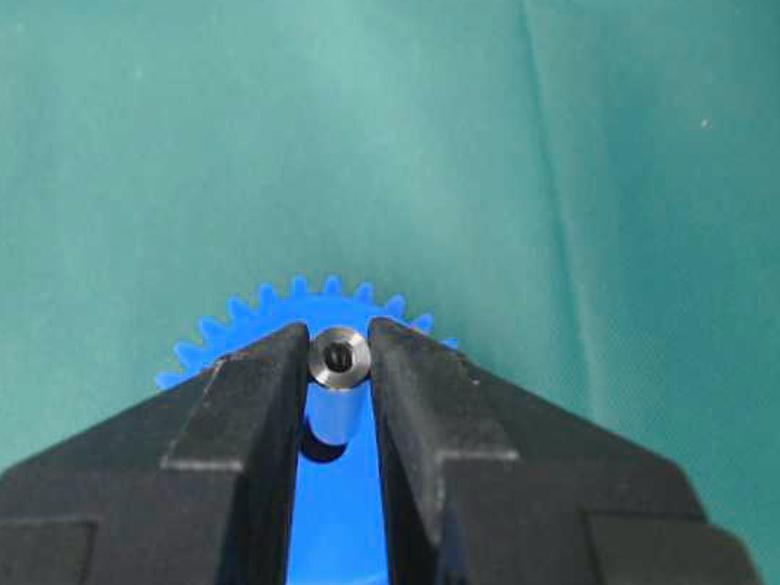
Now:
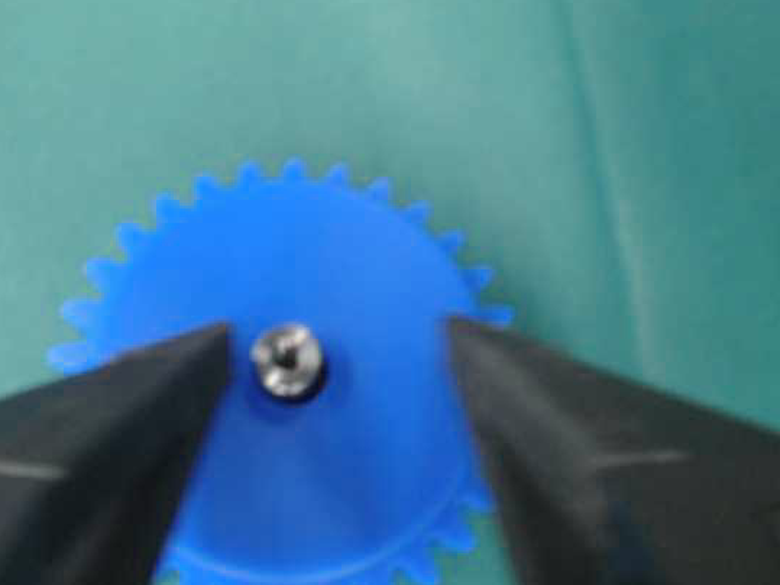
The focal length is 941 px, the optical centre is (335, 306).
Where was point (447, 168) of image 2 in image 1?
[451, 274]
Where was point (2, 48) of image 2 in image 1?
[109, 168]
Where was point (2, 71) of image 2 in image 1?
[108, 186]
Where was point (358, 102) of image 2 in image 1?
[383, 220]
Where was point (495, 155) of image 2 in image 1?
[488, 265]
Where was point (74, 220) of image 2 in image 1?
[161, 304]
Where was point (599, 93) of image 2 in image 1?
[571, 219]
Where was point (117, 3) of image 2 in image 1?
[199, 136]
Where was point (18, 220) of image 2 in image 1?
[117, 303]
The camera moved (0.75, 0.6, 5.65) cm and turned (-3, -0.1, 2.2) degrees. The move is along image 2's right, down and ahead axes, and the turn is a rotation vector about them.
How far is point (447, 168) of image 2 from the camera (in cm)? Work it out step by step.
In image 1: (451, 274)
Lens distortion: small
Corrected for the turn = (451, 274) rotated by (3, 0.1, -2.2) degrees = (451, 220)
Parallax in y = 220 - 168 = 52 px
Pixels from centre = 220 - 306 = -86 px
Depth = (focal length · move down - pixels from centre · move ahead) / parallax = (941 · 0.6 - (-86) · 5.65) / 52 = (564.6 - (-485.9)) / 52 = 1050.5 / 52 = 20.2 cm
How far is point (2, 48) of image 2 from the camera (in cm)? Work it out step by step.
In image 1: (109, 168)
Lens distortion: small
Corrected for the turn = (109, 168) rotated by (3, 0.1, -2.2) degrees = (103, 126)
Parallax in x = 103 - 2 = 101 px
Pixels from centre = 103 - 335 = -232 px
Depth = (focal length · move right - pixels from centre · move ahead) / parallax = (941 · 0.75 - (-232) · 5.65) / 101 = (705.75 - (-1310.8)) / 101 = 2016.55 / 101 = 20.0 cm
